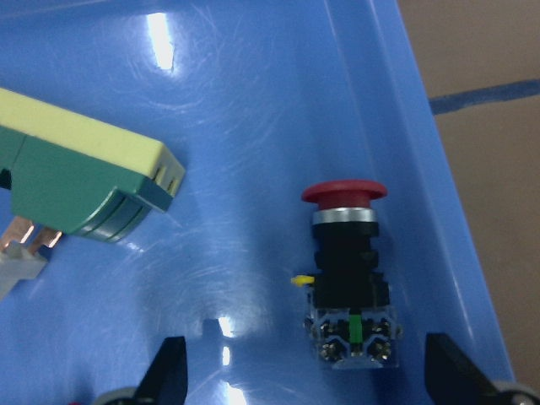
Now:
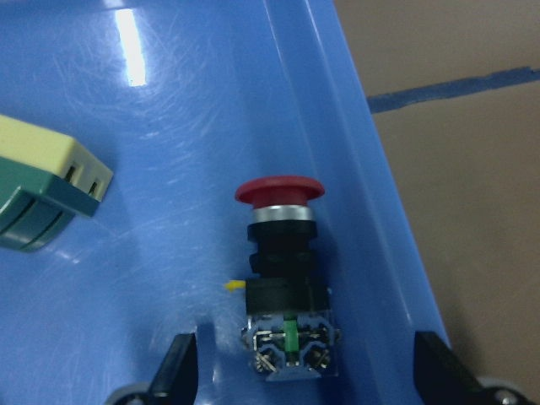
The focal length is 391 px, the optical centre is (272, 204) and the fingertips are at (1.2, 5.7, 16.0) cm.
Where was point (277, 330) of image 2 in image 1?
[342, 323]
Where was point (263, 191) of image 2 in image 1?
[330, 194]
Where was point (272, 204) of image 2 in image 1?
[337, 206]
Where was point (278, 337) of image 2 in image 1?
[343, 329]
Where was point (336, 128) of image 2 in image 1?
[398, 132]
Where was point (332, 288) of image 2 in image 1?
[392, 284]
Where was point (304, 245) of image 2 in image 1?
[367, 244]
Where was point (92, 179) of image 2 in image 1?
[170, 178]
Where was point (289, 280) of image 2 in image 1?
[354, 278]
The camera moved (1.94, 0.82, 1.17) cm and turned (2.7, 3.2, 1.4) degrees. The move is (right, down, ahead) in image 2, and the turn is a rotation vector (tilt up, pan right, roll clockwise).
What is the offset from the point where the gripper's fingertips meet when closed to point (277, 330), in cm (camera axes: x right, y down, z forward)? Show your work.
Match in image 1: (342, 323)
Lens distortion: small
Without the rotation = (342, 323) rotated by (-2.7, -3.2, -1.4) degrees = (324, 341)
Disparity in x = 324 - 277 = 47 px
Pixels from centre = 324 - 272 = 52 px
Depth = (focal length * move right - pixels from centre * move ahead) / disparity = (391 * 1.94 - 52 * 1.17) / 47 = (758.54 - 60.84) / 47 = 697.7 / 47 = 14.8 cm
Right of the camera = (x - centre x) * depth / focal length = (277 - 272) * 14.8 / 391 = 0.2 cm
Down from the camera = (y - centre y) * depth / focal length = (330 - 204) * 14.8 / 391 = 4.8 cm
Offset = (right, down, depth) - fingertips = (0.2, 4.8, 14.8) - (1.2, 5.7, 16.0) = (-1.0, -0.9, -1.2) cm
Between the fingers? maybe
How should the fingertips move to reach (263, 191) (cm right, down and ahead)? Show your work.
Match in image 1: (330, 194)
Lens distortion: small
Without the rotation = (330, 194) rotated by (-2.7, -3.2, -1.4) degrees = (308, 211)
Disparity in x = 308 - 263 = 45 px
Pixels from centre = 308 - 272 = 36 px
Depth = (focal length * move right - pixels from centre * move ahead) / disparity = (391 * 1.94 - 36 * 1.17) / 45 = (758.54 - 42.12) / 45 = 716.42 / 45 = 15.9 cm
Right of the camera = (x - centre x) * depth / focal length = (263 - 272) * 15.9 / 391 = -0.4 cm
Down from the camera = (y - centre y) * depth / focal length = (191 - 204) * 15.9 / 391 = -0.5 cm
Offset = (right, down, depth) - fingertips = (-0.4, -0.5, 15.9) - (1.2, 5.7, 16.0) = (-1.6, -6.2, -0.1) cm
Between the fingers? no
